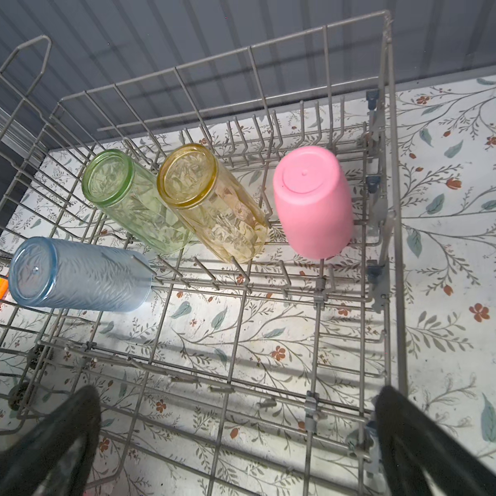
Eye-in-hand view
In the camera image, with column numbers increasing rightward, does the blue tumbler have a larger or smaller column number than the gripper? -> Smaller.
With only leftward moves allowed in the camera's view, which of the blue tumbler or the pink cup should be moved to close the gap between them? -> The pink cup.
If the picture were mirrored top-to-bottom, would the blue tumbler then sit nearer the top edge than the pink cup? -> Yes.
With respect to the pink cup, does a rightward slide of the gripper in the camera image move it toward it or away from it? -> Toward it.
